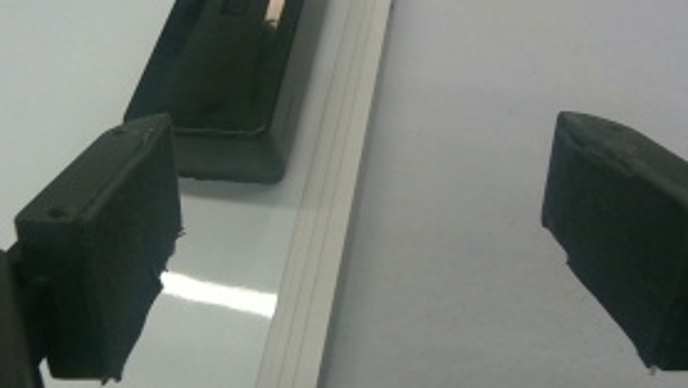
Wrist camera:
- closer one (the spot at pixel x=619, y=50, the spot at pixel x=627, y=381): the spot at pixel x=627, y=381
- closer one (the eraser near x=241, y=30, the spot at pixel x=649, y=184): the spot at pixel x=649, y=184
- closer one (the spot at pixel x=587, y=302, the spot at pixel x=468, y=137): the spot at pixel x=587, y=302
